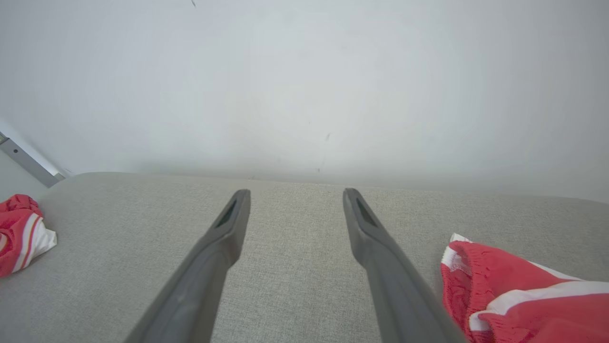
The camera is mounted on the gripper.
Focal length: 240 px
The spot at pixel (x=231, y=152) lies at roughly 0.518 metres from the camera.
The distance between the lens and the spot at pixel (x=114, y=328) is 0.228 metres.
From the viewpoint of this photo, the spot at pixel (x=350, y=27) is 0.300 metres away.
